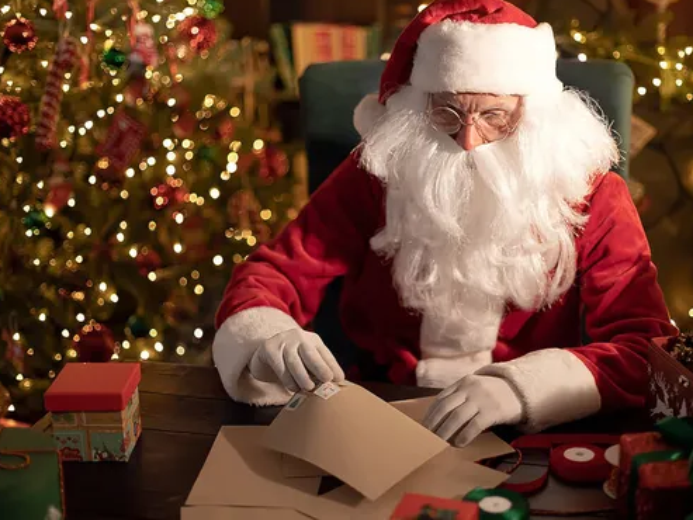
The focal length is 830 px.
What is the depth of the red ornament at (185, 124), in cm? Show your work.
Opposite edges: (185, 112), (185, 137)
Real size ≈ 8.9 cm
Apparent size = 137 - 112 = 25 px
Distance = focal length * real size / apparent size = 830 * 8.9 / 25 = 295.5 cm
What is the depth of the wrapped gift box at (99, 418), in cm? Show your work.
Opposite edges: (93, 363), (93, 462)
Real size ≈ 13.3 cm
Apparent size = 462 - 363 = 99 px
Distance = focal length * real size / apparent size = 830 * 13.3 / 99 = 111.5 cm
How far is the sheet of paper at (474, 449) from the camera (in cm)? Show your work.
Opposite edges: (390, 402), (513, 452)
Real size ≈ 18.3 cm
Apparent size = sqrt((513 - 390)^2 + (452 - 402)^2) = 133 px
Distance = focal length * real size / apparent size = 830 * 18.3 / 133 = 114.2 cm
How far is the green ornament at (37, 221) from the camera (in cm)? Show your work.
Opposite edges: (23, 220), (47, 220)
Real size ≈ 8.2 cm
Apparent size = 47 - 23 = 24 px
Distance = focal length * real size / apparent size = 830 * 8.2 / 24 = 283.6 cm
